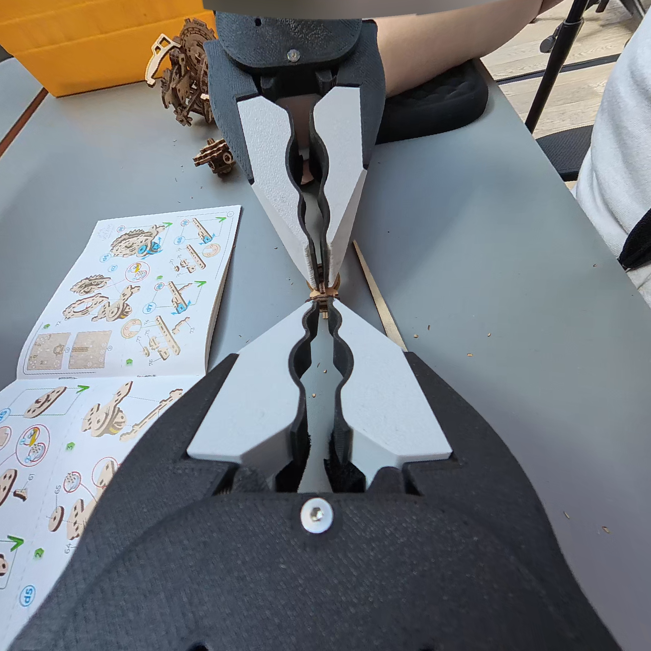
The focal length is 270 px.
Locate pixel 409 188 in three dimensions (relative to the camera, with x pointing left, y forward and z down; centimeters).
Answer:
(-6.9, 22.6, -11.4)

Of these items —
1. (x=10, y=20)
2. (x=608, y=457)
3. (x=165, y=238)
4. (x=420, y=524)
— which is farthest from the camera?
(x=10, y=20)

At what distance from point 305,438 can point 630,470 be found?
0.158 m

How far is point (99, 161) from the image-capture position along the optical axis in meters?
0.308

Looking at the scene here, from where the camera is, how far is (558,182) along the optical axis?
0.206 m

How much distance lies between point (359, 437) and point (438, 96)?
30.6cm

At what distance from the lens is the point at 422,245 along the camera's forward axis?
199 millimetres

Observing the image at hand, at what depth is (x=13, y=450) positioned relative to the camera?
158 mm

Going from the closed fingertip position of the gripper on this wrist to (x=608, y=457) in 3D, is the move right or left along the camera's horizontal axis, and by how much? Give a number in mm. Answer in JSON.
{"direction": "right", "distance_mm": 135}

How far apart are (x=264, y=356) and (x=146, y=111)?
1.407ft

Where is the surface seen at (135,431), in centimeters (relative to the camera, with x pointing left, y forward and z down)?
(10.7, 15.4, 6.0)

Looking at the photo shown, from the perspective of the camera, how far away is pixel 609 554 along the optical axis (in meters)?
0.115

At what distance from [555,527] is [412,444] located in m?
0.115

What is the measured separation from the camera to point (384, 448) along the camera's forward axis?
6.5 cm

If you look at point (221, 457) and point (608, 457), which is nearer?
point (221, 457)

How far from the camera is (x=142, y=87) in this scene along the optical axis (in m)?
0.379

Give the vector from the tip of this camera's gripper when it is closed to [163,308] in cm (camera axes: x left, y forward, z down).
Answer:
(11.7, 4.4, 0.2)

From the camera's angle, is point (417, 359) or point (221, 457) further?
point (417, 359)

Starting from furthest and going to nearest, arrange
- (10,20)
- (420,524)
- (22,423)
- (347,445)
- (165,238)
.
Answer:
(10,20) > (165,238) > (22,423) > (347,445) > (420,524)

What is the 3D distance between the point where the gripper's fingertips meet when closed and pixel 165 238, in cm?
17.3

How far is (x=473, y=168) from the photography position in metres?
0.226

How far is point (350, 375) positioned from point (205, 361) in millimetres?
125

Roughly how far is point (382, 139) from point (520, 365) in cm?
22.5

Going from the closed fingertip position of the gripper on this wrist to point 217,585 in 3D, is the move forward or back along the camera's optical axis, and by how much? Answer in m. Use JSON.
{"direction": "back", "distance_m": 0.110}

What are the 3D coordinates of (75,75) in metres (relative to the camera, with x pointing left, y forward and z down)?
(0.343, 0.375, -0.343)

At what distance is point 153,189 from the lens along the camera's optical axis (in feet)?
0.893

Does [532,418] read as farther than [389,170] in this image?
No
